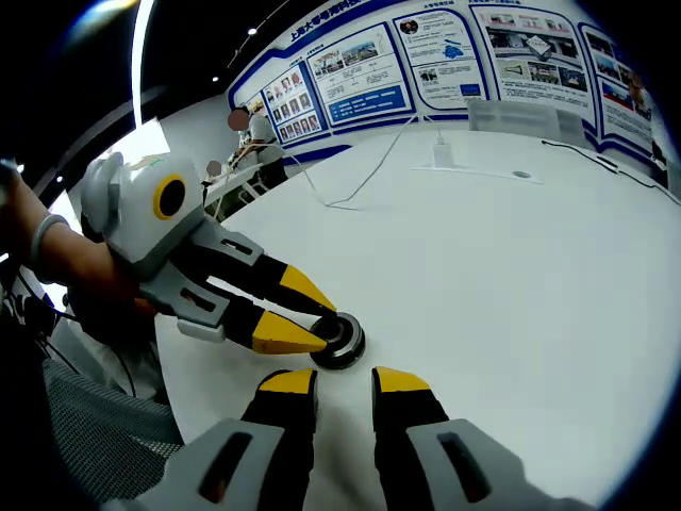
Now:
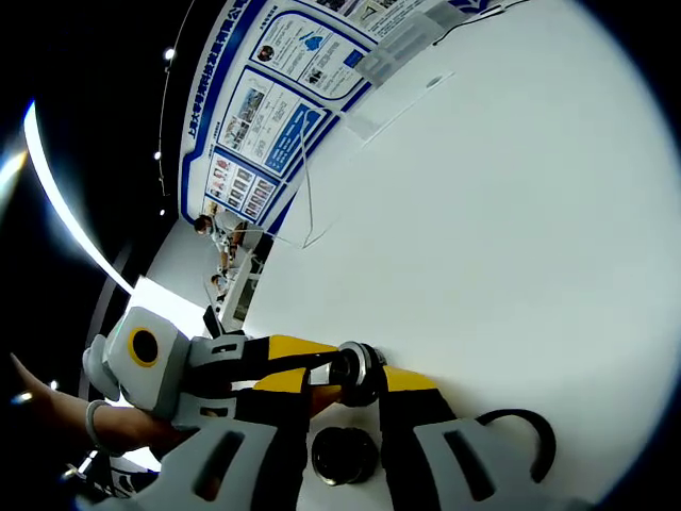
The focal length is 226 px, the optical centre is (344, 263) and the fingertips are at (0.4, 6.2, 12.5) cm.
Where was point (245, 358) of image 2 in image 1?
[253, 267]
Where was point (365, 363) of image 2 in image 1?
[355, 341]
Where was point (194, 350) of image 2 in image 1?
[203, 228]
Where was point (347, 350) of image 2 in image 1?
[345, 320]
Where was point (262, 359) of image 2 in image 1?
[270, 279]
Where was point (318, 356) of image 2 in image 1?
[320, 307]
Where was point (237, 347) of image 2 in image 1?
[252, 254]
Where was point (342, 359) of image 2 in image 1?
[336, 323]
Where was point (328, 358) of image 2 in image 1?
[323, 313]
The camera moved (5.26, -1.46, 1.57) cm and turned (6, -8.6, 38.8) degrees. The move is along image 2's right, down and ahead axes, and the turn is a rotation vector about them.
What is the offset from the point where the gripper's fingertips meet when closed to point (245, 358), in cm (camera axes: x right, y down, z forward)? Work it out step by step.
Match in image 1: (253, 267)
Lens distortion: too large to triangulate
Estimated depth: about 13.3 cm
Right of the camera: about -6.7 cm
Down from the camera: about 6.4 cm
From the fingertips = (right, down, depth) - fingertips = (-6.7, 6.4, 13.3) - (0.4, 6.2, 12.5) = (-7.1, 0.2, 0.8) cm
Between the fingers? no
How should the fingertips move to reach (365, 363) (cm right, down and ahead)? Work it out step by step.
Match in image 1: (355, 341)
Lens distortion: small
With the camera's turn undone = (355, 341) rotated by (-6, 8.6, -38.8) degrees = (447, 332)
Shift in x = 447 - 365 = 82 px
Pixels from centre = 447 - 344 = 103 px
Depth = (focal length * move right - pixels from centre * move ahead) / shift = (226 * 5.26 - 103 * 1.57) / 82 = (1188.76 - 161.71) / 82 = 1027.05 / 82 = 12.5 cm
Right of the camera: about 1.2 cm
Down from the camera: about 6.0 cm
From the fingertips = (right, down, depth) - fingertips = (1.2, 6.0, 12.5) - (0.4, 6.2, 12.5) = (0.8, -0.2, 0.0) cm
Between the fingers? yes
